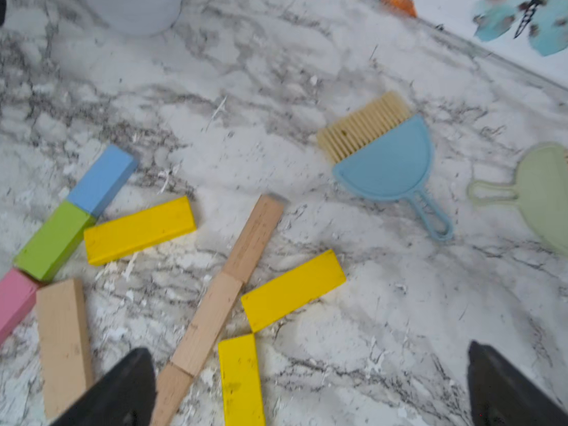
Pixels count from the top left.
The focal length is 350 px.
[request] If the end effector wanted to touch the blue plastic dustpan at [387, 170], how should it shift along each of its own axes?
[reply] 8.7 centimeters to the right / 7.4 centimeters down / 26.6 centimeters forward
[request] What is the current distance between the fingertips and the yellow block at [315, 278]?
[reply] 21.8 centimeters
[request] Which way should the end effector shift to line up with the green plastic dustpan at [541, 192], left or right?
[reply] right
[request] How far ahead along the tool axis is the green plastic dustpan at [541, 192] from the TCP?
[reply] 26.5 centimeters
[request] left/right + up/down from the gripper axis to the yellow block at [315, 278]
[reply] 1.0 centimeters to the right / 12.9 centimeters down
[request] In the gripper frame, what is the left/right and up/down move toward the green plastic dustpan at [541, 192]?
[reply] 25.6 centimeters to the right / 9.8 centimeters down
